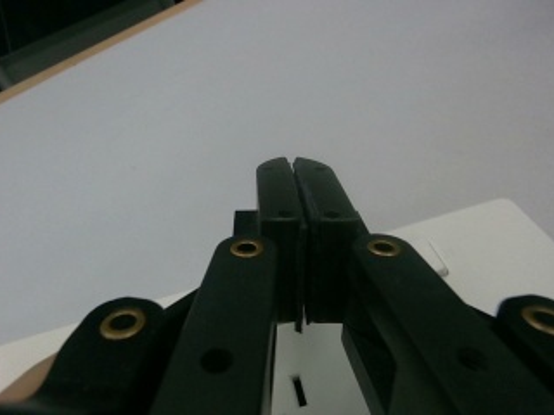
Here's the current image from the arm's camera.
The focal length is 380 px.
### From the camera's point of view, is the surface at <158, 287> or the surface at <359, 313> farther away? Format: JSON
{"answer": "surface at <158, 287>"}

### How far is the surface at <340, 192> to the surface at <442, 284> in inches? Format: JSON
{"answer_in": 1.5}

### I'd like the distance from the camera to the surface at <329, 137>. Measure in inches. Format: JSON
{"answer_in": 8.4}

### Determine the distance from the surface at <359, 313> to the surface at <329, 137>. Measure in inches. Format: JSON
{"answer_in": 5.8}

